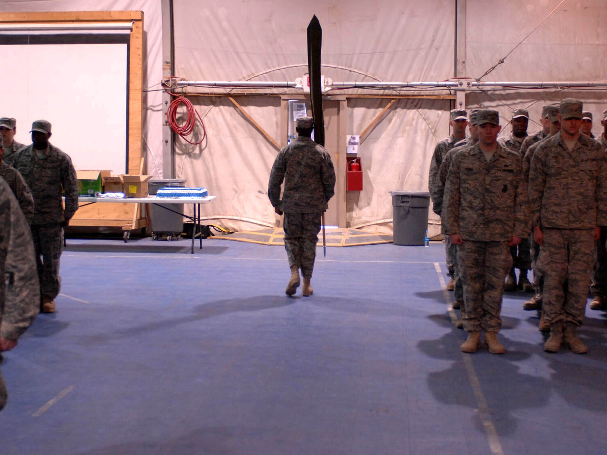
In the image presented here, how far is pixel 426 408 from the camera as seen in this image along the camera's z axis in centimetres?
381

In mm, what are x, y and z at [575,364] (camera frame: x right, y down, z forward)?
(1826, 919, 4671)

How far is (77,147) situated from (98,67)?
57.0 inches

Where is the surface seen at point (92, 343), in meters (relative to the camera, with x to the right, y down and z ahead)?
(-1.56, 0.86, 5.08)

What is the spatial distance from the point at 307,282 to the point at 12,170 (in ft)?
9.91

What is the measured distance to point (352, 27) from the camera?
1216 centimetres

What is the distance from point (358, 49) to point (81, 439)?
9981 millimetres

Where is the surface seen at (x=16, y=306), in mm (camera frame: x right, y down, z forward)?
(-1017, 281, 2425)

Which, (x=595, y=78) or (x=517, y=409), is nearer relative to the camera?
(x=517, y=409)

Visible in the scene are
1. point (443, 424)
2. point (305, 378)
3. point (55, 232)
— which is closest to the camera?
point (443, 424)

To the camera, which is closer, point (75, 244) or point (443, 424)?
point (443, 424)

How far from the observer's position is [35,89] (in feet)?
39.5

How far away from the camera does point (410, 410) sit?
3780mm

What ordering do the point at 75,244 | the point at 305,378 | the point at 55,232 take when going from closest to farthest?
the point at 305,378 → the point at 55,232 → the point at 75,244

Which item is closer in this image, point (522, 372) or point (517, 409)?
point (517, 409)

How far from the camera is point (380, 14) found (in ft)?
39.7

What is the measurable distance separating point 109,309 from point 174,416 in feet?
9.13

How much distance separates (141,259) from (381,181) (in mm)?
4842

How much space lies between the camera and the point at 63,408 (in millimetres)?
3732

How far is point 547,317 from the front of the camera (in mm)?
5048

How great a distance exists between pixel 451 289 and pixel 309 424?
4.05 meters

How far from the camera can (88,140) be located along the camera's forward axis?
12.0m

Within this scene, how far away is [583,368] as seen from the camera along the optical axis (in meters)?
4.57
